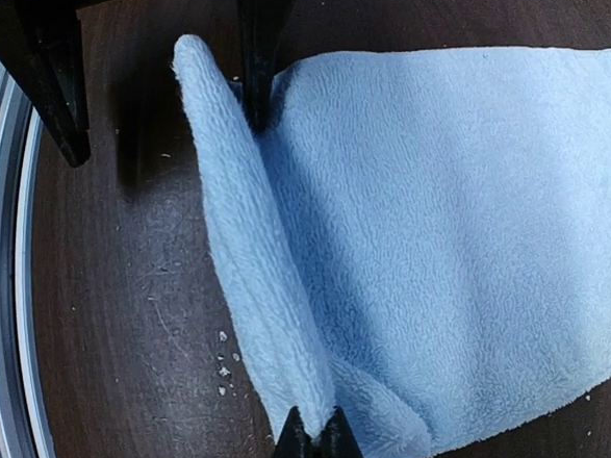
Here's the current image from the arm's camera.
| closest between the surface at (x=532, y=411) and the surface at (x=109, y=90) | The surface at (x=532, y=411) |
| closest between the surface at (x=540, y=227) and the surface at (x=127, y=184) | The surface at (x=540, y=227) |
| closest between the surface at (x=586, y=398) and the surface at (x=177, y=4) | The surface at (x=586, y=398) |
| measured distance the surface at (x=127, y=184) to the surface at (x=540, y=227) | 186 millimeters |
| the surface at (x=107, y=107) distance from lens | 159 millimeters |
